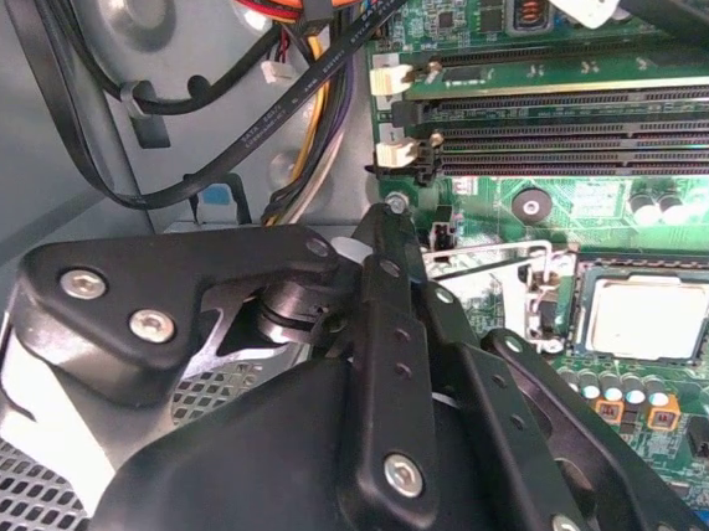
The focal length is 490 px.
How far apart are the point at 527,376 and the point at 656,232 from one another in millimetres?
78

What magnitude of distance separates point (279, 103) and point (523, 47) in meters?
0.069

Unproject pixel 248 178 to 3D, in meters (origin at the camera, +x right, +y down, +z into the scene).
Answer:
(-0.041, -0.034, 0.192)

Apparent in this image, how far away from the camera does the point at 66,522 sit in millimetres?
97

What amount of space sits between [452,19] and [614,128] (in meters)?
0.053

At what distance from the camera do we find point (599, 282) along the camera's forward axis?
159mm

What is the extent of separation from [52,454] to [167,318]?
0.083 feet

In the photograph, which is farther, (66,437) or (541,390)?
(541,390)

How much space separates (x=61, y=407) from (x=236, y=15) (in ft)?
0.454

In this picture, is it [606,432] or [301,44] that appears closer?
[606,432]

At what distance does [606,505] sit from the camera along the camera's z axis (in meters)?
0.086

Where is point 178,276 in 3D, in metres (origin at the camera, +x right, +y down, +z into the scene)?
(-0.029, 0.002, 0.080)

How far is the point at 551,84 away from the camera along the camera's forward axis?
0.344 feet

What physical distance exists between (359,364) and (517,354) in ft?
0.156

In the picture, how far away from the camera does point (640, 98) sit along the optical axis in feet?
0.423

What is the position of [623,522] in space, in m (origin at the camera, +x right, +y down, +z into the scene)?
(0.045, 0.043, 0.081)

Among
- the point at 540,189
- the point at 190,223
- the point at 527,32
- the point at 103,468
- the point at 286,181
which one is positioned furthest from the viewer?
the point at 190,223

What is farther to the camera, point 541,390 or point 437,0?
point 437,0

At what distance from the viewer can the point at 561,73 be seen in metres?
0.111

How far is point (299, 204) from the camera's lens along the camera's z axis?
16.4 cm

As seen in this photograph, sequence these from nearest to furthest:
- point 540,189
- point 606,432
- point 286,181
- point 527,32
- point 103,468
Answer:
point 103,468 → point 606,432 → point 527,32 → point 540,189 → point 286,181

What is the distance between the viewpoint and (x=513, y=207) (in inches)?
6.26

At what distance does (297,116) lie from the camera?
17.2 centimetres
